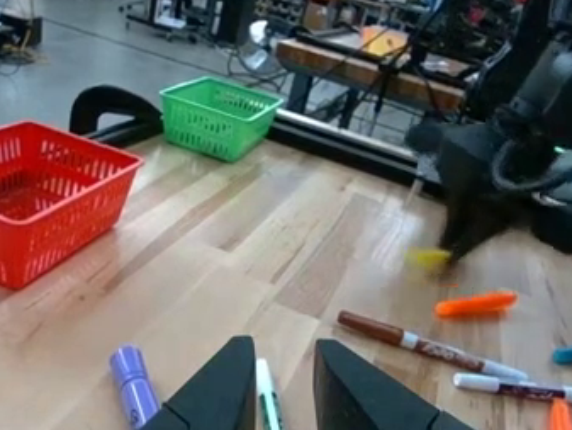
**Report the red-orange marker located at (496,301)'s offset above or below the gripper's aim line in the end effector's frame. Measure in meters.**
Down 0.127m

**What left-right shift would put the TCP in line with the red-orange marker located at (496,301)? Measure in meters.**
Right 0.202m

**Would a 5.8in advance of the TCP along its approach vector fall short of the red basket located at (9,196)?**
Yes

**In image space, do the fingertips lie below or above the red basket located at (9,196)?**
Below

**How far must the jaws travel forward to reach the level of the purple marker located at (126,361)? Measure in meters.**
0.166m

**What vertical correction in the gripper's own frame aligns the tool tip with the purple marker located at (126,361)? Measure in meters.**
Down 0.091m

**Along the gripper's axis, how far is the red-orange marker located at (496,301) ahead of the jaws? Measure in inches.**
13.1in

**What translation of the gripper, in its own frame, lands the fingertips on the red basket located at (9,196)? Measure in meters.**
Left 0.203m, down 0.039m, forward 0.344m

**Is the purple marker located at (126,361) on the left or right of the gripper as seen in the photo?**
Left

